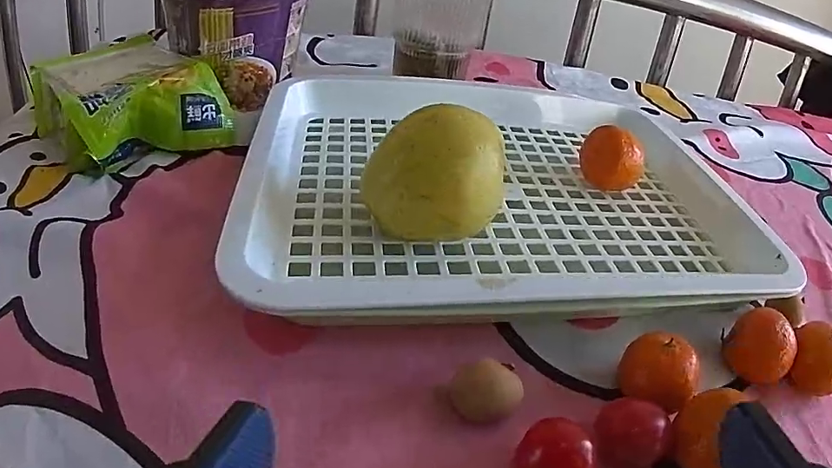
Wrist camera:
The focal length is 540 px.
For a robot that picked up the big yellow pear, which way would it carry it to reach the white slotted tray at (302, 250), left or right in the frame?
Left
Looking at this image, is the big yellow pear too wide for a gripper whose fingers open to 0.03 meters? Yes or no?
Yes
